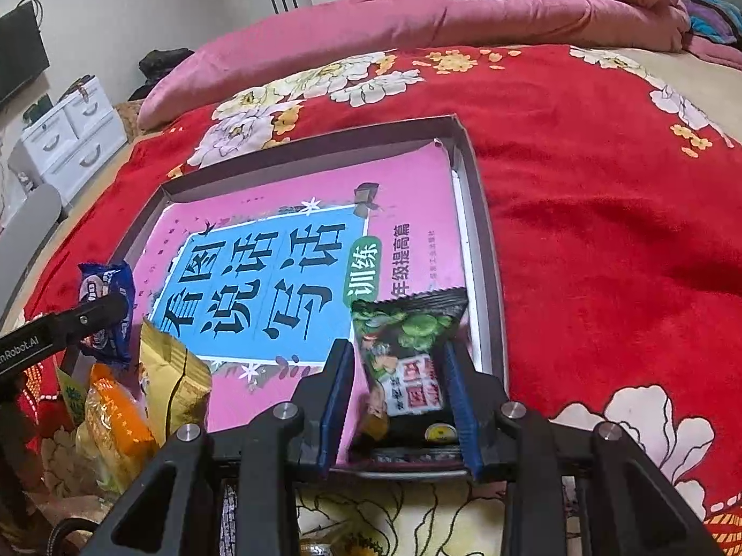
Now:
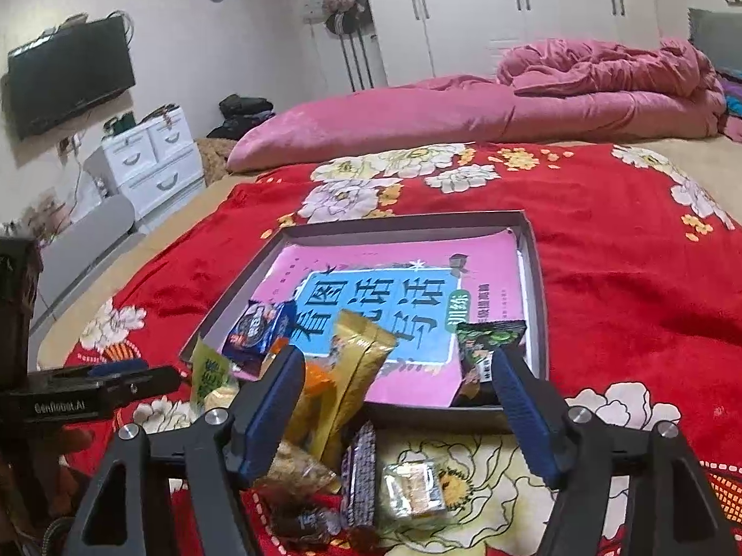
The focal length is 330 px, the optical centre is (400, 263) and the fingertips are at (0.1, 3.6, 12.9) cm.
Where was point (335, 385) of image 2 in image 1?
[153, 443]
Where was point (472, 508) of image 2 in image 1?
out of view
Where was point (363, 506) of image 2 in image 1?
out of view
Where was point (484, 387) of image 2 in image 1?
[396, 424]
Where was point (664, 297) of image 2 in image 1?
[675, 233]
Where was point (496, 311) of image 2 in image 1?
[419, 267]
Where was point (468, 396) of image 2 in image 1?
[373, 436]
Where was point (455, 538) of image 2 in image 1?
out of view
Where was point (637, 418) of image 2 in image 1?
[656, 449]
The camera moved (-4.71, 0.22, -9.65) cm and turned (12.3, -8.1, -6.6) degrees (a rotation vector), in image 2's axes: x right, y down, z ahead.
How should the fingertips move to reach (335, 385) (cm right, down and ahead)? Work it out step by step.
Same point in image 1: (153, 443)
Lens distortion: too large to triangulate
Depth ~ 17.3 cm
Right of the camera ~ -3.6 cm
Down from the camera ~ 6.8 cm
From the fingertips = (right, down, depth) - fingertips = (-3.6, 6.8, 17.3) - (0.1, 3.6, 12.9) = (-3.7, 3.2, 4.4) cm
Is that point where the fingertips would close? no
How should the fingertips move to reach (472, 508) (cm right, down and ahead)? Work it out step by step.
Same point in image 1: out of view, so can't triangulate
Depth ~ 14.2 cm
Right of the camera ~ 4.0 cm
Down from the camera ~ 13.5 cm
From the fingertips = (right, down, depth) - fingertips = (4.0, 13.5, 14.2) - (0.1, 3.6, 12.9) = (3.9, 9.9, 1.3) cm
Is that point where the fingertips would close? no
